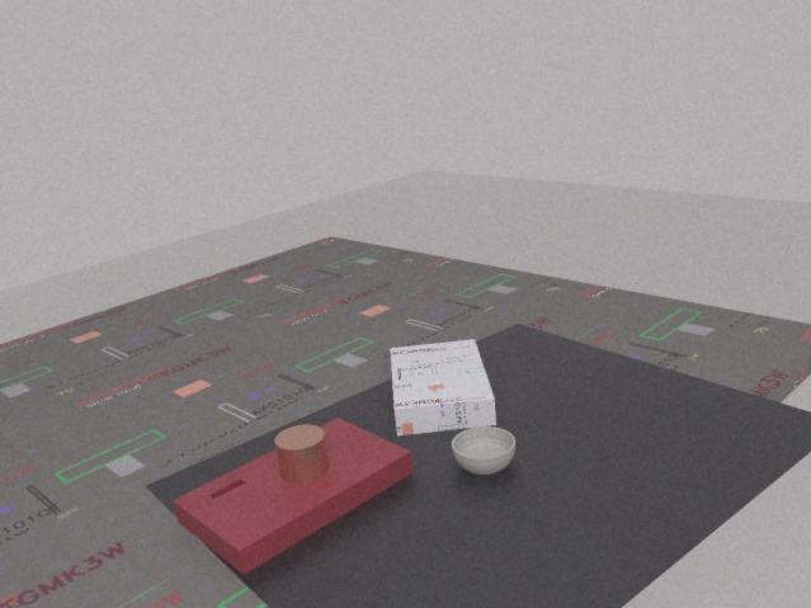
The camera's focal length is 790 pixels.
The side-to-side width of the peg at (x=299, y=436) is 5 cm.
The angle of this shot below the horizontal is 20 deg.
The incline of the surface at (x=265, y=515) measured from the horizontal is 0 deg.
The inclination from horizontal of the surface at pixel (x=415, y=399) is 0 deg.
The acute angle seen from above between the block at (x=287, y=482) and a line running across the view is 43 deg.
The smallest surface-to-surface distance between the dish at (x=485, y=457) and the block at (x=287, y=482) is 4 cm.
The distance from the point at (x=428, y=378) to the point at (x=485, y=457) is 15 cm.
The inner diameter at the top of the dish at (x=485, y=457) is 6 cm.
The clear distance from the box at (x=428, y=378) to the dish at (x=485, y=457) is 4 cm.
